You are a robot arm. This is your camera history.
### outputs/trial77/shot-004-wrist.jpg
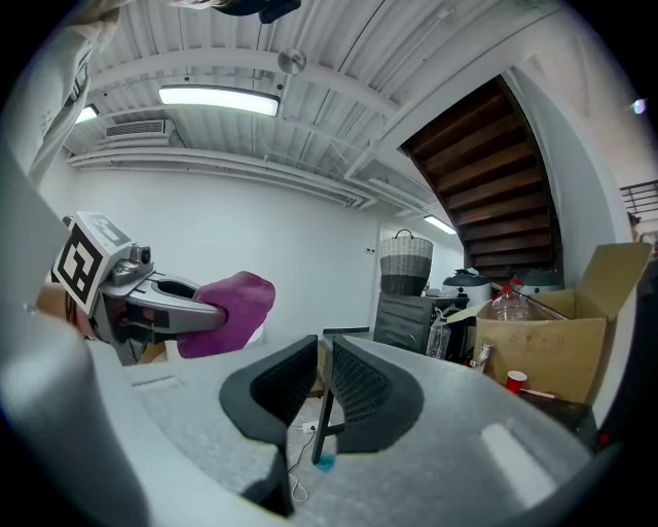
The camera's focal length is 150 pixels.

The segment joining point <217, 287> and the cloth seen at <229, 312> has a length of 0.03m.
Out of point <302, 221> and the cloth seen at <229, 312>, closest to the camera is the cloth seen at <229, 312>.
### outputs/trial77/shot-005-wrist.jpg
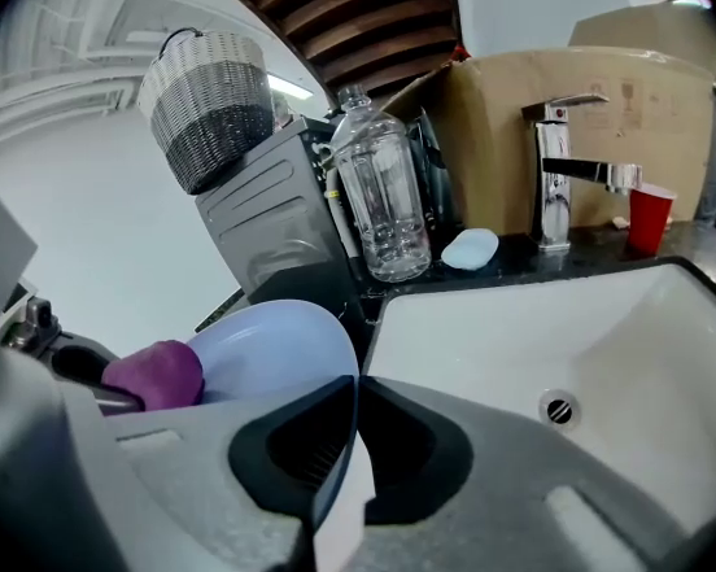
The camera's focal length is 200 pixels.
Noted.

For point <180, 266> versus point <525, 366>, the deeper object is point <180, 266>.
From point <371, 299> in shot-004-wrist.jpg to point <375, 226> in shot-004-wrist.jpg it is 1.34m.
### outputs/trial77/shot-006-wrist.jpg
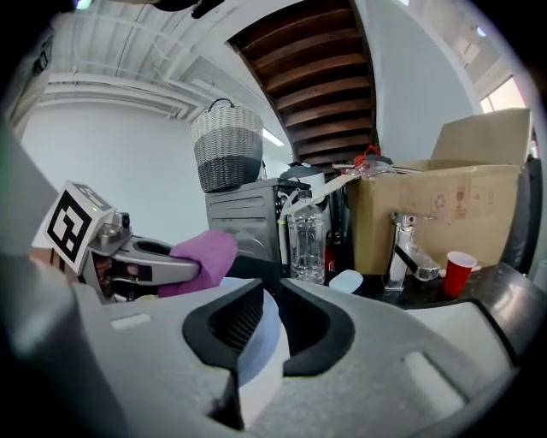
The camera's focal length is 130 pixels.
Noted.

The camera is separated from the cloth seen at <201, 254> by 0.16m.
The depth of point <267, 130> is 2.54m.
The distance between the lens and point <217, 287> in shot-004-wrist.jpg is 0.15m.
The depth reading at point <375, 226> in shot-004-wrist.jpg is 2.84m.
